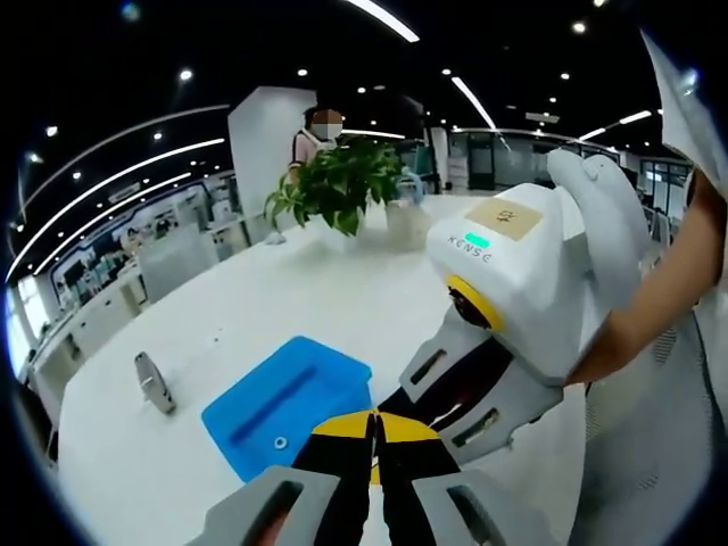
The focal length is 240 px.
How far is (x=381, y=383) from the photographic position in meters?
0.279

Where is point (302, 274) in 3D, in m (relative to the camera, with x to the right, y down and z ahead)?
(-0.195, -0.052, 0.606)

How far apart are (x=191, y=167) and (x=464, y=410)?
205.46 inches

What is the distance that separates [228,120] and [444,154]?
448.2cm

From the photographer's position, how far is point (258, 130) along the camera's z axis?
2.500 metres

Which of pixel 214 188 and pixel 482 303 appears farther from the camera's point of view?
pixel 214 188

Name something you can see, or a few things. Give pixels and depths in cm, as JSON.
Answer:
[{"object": "potted plant", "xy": [342, 188], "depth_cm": 50.6}, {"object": "container", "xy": [290, 398], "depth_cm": 26.8}]

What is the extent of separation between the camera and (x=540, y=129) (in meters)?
3.396

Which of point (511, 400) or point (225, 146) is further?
point (225, 146)

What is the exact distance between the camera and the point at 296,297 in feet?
1.634

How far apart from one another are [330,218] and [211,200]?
14.480 ft

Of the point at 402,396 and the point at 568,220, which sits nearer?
the point at 568,220

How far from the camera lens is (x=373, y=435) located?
9.2 centimetres

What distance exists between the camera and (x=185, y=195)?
3.133 metres

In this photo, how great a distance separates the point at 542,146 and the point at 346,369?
614.9 cm

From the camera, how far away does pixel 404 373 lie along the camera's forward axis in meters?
0.137

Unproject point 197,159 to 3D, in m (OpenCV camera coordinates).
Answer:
(-3.408, -2.571, 3.045)

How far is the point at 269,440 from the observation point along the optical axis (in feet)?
0.705
